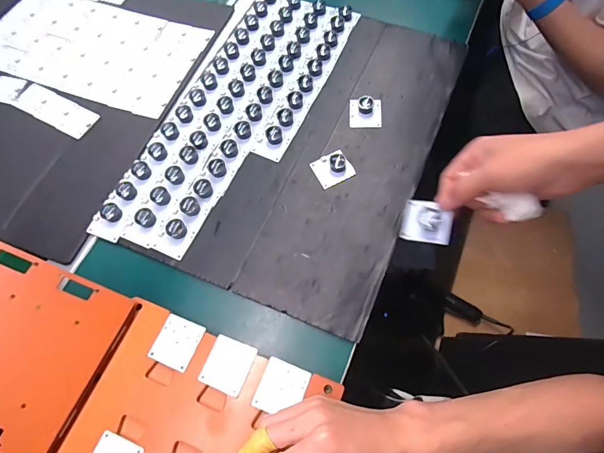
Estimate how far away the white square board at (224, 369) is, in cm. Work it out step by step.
Opposite edges: (239, 341), (216, 389)
True size ≈ 5.3 cm
Size in pixels = √((239 − 216)² + (389 − 341)²) = 53 px
Focal length ≈ 390 px
Distance = focal length × true size / size in pixels = 390 × 5.3 / 53 = 39.0 cm
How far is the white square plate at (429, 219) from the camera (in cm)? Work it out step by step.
Opposite edges: (402, 218), (452, 226)
True size ≈ 5.4 cm
Size in pixels = √((452 − 402)² + (226 − 218)²) = 51 px
Distance = focal length × true size / size in pixels = 390 × 5.4 / 51 = 41.3 cm
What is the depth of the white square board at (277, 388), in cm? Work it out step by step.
Opposite edges: (290, 364), (269, 413)
True size ≈ 5.3 cm
Size in pixels = √((290 − 269)² + (413 − 364)²) = 53 px
Distance = focal length × true size / size in pixels = 390 × 5.3 / 53 = 39.0 cm
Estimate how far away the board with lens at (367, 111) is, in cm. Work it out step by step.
Opposite edges: (349, 111), (381, 111)
True size ≈ 4.6 cm
Size in pixels = 381 − 349 = 32 px
Distance = focal length × true size / size in pixels = 390 × 4.6 / 32 = 56.1 cm
